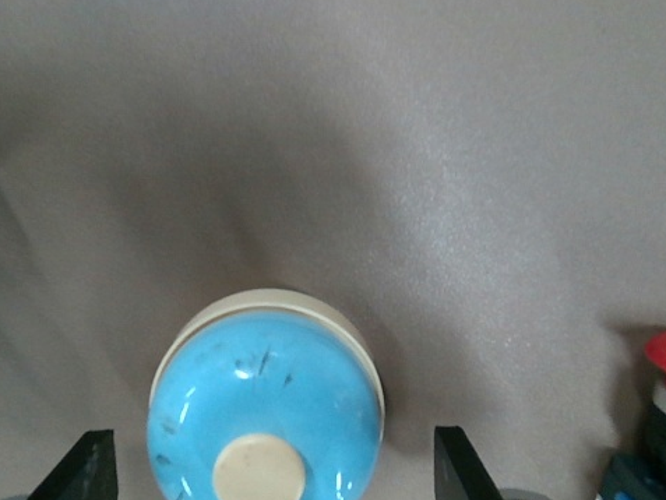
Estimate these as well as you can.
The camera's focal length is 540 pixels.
What distance separates the spot at [63, 390] from the blue bell @ [265, 418]? Answer: That's roughly 7.2 cm.
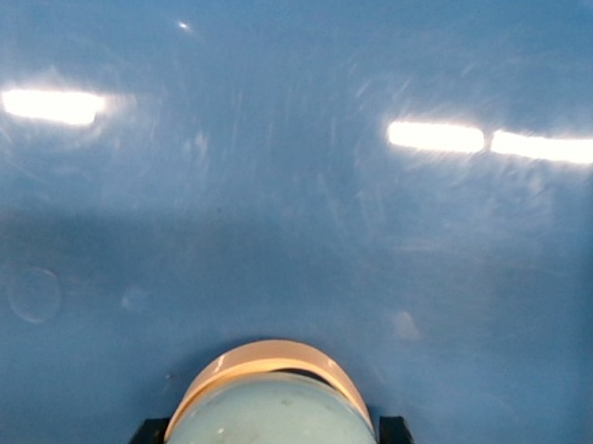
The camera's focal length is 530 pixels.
What distance separates the tray floor @ [279, 163] from the spot at [584, 410]? Answer: That's roughly 12.1 cm.
